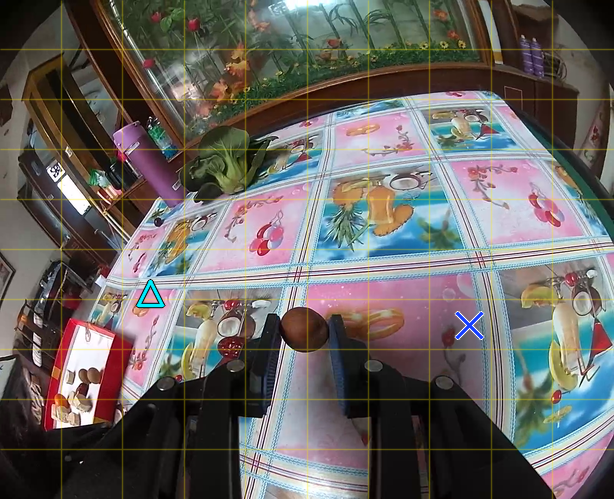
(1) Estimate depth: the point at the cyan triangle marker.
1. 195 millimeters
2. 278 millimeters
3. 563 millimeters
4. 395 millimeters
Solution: 2
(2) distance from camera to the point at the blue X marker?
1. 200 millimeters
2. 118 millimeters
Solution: 2
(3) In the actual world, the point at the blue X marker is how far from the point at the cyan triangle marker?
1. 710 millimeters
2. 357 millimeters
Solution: 2
